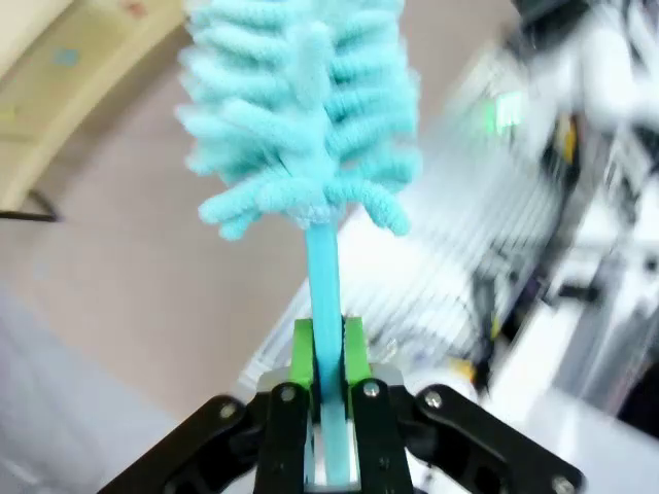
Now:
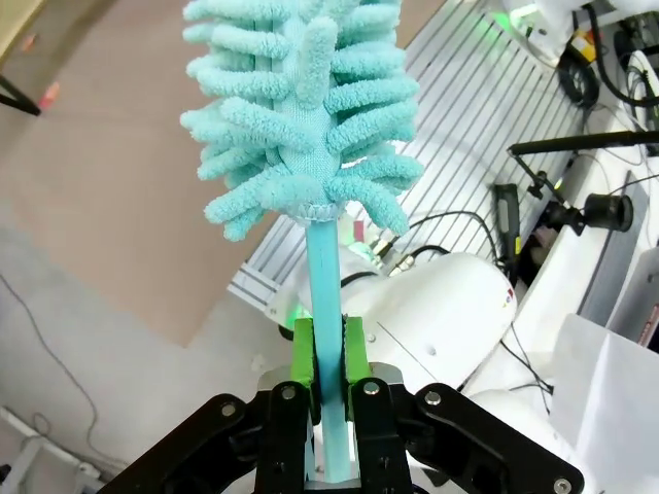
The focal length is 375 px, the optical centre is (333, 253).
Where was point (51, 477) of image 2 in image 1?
out of view
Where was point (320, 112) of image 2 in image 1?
moved
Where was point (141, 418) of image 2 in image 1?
hidden
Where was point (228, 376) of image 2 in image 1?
hidden
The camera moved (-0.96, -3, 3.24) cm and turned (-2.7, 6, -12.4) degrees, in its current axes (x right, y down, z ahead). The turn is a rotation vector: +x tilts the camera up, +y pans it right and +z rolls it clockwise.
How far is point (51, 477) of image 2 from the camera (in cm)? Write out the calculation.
Match in image 1: out of view, so can't triangulate
Depth by eye: about 125.6 cm
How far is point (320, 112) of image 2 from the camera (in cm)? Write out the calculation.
Match in image 1: it moved, so can't triangulate
Depth by eye: about 10.0 cm
